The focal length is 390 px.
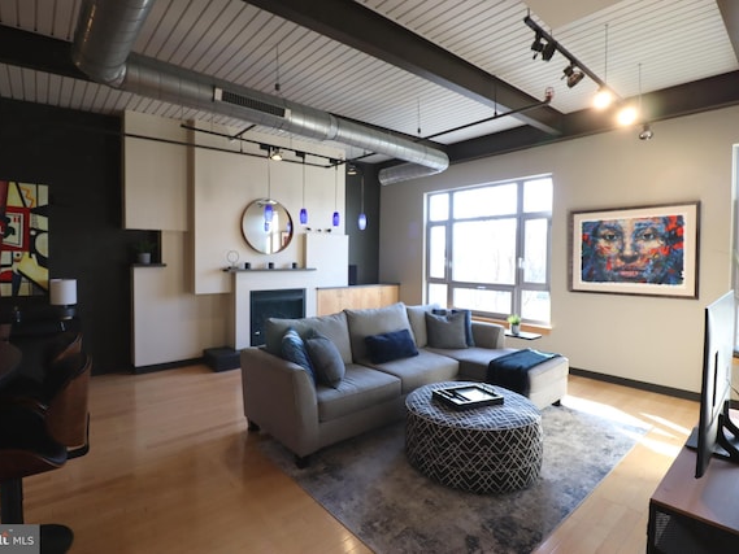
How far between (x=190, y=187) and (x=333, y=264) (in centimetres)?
247

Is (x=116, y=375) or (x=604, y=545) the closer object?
(x=604, y=545)

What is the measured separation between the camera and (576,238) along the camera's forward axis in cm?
514

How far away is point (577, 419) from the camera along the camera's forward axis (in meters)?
3.74

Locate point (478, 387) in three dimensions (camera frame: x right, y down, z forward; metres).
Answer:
(0.88, 0.89, 3.16)

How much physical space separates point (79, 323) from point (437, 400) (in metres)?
3.99

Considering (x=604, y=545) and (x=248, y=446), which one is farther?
(x=248, y=446)

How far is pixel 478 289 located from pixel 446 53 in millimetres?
3868

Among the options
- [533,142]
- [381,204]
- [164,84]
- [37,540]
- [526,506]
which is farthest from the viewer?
[381,204]

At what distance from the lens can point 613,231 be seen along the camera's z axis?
4806mm

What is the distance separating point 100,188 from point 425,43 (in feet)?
13.9

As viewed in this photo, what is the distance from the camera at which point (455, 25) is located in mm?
3091

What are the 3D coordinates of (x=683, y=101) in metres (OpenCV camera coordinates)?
(3.31, -1.85, 4.18)

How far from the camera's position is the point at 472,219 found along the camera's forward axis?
21.5 ft

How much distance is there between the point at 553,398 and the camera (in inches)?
156

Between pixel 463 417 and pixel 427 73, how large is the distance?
110 inches

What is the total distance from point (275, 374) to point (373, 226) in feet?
17.5

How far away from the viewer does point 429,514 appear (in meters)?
2.33

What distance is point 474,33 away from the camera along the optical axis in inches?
126

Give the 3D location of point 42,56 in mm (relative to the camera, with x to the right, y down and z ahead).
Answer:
(-2636, -1776, 3125)

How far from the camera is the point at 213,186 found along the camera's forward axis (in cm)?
531

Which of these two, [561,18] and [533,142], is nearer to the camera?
[561,18]

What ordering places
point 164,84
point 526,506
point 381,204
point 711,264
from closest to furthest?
point 526,506 < point 164,84 < point 711,264 < point 381,204
